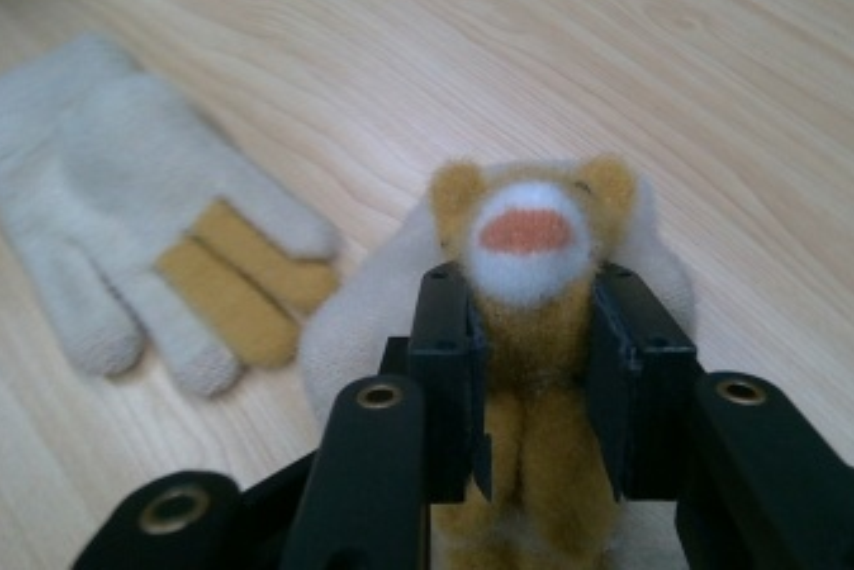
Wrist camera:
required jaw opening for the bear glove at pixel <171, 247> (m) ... 0.095
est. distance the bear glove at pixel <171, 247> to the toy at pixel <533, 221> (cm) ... 18.3
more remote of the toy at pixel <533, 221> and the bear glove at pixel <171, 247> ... bear glove
